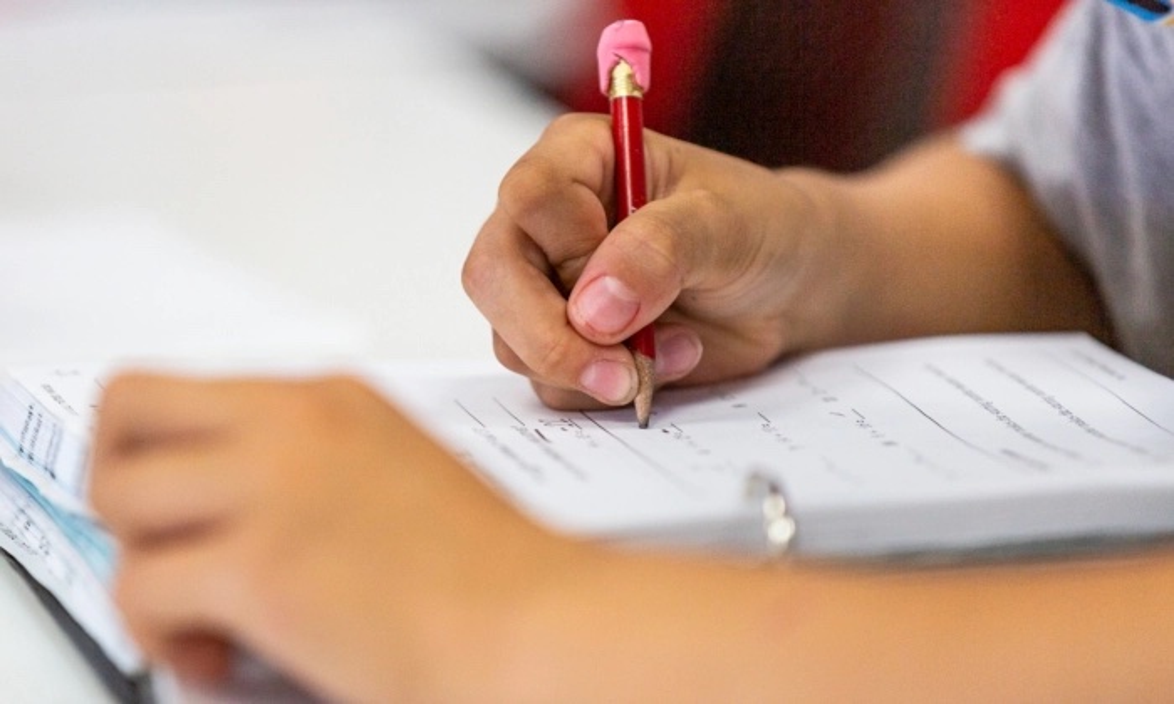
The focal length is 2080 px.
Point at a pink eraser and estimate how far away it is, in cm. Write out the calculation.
Location: (624, 49)
Opposite edges: (606, 94), (628, 20)
Size in pixels = √((628 - 606)² + (94 - 20)²) = 77 px
Real size ≈ 1.7 cm
Distance = focal length × real size / size in pixels = 2080 × 1.7 / 77 = 45.9 cm
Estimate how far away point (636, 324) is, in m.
0.439
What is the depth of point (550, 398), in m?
0.449
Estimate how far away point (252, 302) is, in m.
0.579
